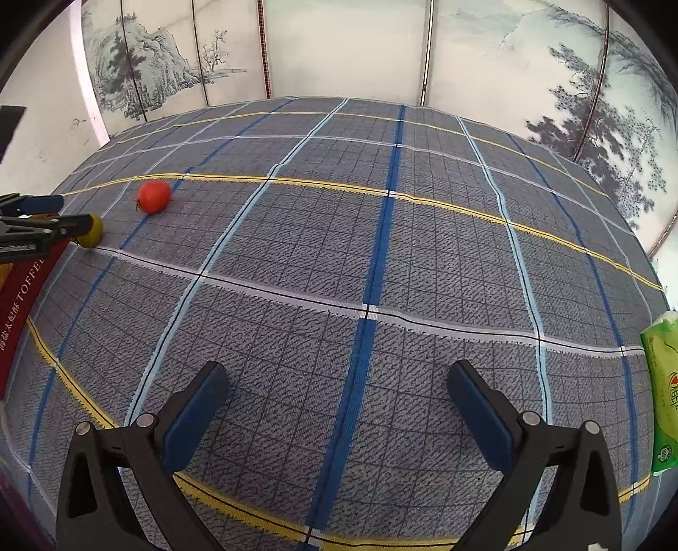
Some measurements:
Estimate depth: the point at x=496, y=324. 12.6cm
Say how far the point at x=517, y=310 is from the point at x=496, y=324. 2.2cm
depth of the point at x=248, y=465 8.8cm
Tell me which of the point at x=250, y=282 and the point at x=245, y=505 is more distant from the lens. the point at x=250, y=282
